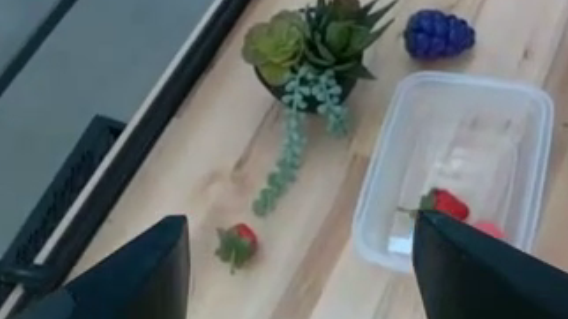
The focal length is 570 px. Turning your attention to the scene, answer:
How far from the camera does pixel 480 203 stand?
1.563 ft

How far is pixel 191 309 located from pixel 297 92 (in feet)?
0.682

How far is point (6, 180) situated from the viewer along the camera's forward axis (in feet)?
5.533

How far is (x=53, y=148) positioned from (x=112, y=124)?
846 mm

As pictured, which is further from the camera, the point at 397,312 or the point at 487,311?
the point at 397,312

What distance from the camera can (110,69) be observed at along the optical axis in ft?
5.966

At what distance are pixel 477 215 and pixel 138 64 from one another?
4.951 ft

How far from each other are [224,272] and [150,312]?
1.405 ft

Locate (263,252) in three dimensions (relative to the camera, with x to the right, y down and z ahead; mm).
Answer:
(-19, 81, 500)

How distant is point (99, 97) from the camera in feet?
5.796

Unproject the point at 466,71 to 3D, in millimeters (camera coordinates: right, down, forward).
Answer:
(169, -83, 542)

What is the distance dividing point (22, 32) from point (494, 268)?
2236 mm

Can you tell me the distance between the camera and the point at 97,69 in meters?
1.832

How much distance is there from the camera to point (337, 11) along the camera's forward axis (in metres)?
0.480

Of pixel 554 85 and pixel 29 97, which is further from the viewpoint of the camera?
pixel 29 97

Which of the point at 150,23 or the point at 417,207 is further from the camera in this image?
the point at 150,23

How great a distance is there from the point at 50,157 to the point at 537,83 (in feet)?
4.919

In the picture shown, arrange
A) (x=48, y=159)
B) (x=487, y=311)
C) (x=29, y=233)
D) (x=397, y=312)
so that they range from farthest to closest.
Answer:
(x=48, y=159) → (x=29, y=233) → (x=397, y=312) → (x=487, y=311)

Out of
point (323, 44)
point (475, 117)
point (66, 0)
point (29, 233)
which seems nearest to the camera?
point (323, 44)

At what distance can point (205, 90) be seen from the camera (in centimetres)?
60.6

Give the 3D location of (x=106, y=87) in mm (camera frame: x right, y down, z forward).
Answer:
(-566, -231, 1781)

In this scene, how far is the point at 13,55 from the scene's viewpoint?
1972 mm

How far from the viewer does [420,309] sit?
448 millimetres
